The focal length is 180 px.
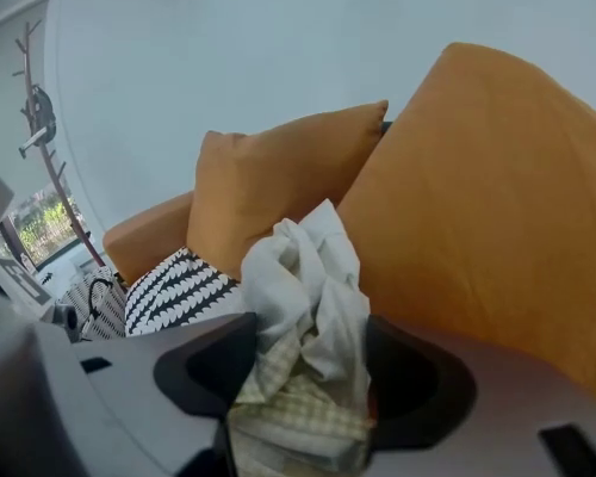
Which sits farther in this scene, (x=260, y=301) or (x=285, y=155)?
(x=285, y=155)

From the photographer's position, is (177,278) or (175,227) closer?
(177,278)

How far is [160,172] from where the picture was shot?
974 mm

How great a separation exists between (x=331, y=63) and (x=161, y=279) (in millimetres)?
676

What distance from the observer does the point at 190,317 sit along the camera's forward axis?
0.314 m

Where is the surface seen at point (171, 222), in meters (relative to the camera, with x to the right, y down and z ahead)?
(-0.394, -0.046, 0.497)

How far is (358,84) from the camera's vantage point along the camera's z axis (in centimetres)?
27.0

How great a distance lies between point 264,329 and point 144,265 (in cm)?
60.3

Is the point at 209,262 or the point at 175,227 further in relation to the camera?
the point at 175,227

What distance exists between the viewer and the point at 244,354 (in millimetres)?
79

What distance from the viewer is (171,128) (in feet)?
2.803

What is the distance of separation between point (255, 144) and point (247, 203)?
120 mm

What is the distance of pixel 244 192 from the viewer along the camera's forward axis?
325mm

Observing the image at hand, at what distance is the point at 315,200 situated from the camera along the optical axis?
0.866 ft

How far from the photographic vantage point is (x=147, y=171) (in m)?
0.940

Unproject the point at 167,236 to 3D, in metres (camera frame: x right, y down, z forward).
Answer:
(-0.409, -0.001, 0.501)

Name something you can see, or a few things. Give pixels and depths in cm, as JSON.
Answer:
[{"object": "white garment", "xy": [309, 280], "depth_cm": 10.0}]

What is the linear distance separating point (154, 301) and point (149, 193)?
1.019 metres
